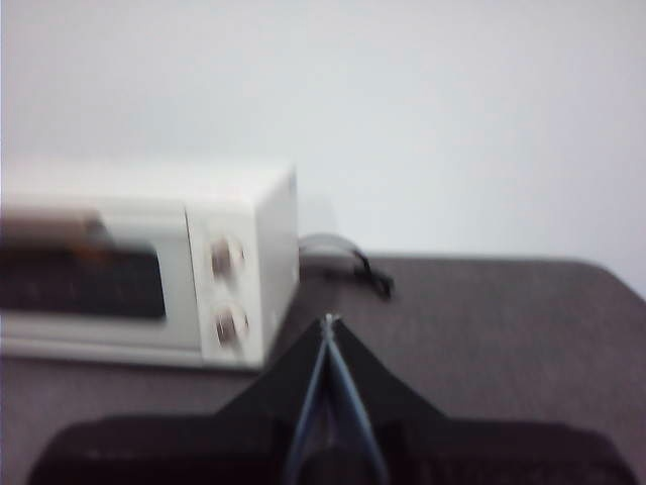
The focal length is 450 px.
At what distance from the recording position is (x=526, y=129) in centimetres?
74.1

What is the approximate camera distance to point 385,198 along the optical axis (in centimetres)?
80.6

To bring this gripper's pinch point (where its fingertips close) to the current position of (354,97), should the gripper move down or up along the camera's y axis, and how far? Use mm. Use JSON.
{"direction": "up", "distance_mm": 258}

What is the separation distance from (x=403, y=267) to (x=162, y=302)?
44.6 cm

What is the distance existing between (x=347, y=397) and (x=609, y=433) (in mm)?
450

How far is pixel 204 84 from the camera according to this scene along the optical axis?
74.1 cm

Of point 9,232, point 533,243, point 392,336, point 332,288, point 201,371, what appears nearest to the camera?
point 9,232

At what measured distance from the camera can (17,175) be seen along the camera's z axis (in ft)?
1.662

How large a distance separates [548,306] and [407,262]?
0.239 meters

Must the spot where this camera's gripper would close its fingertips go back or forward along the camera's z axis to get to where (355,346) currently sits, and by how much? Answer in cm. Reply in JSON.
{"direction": "back", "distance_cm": 2.3}

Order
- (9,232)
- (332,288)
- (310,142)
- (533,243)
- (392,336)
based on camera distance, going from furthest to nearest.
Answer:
(533,243)
(310,142)
(332,288)
(392,336)
(9,232)

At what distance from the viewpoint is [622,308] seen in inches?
25.72

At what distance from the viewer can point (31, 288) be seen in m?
0.471

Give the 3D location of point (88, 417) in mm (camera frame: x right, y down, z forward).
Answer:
(-233, 170, 439)

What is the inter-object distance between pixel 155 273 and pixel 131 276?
0.026 m

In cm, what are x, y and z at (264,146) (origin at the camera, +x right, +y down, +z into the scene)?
(-11.3, -16.2, 77.7)

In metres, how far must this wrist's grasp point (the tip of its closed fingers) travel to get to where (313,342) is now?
0.023

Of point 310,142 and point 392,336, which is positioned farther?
point 310,142

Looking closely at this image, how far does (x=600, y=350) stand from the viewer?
55.7cm

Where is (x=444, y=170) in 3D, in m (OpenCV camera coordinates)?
(0.194, -0.121, 0.778)

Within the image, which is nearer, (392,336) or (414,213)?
(392,336)

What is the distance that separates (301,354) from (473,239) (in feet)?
2.537

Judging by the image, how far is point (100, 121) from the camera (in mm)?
772

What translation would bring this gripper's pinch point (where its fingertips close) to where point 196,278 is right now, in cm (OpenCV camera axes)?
(-12.8, 1.0, 29.9)

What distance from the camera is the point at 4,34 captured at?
72.4 cm

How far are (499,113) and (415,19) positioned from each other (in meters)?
0.198

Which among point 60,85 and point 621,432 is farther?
point 60,85
